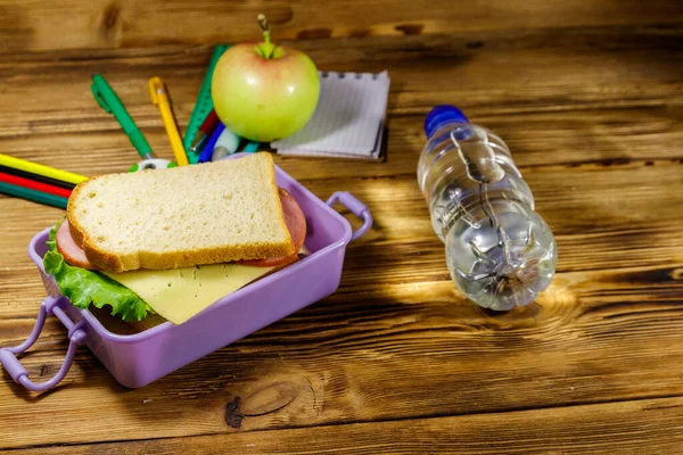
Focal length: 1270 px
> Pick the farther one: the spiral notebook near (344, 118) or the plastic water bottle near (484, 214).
The spiral notebook
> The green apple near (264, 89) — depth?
88cm
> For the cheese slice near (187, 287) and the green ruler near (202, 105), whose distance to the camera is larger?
The green ruler
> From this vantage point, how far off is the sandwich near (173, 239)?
72cm
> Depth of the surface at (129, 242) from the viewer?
72cm
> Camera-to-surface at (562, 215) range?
87cm
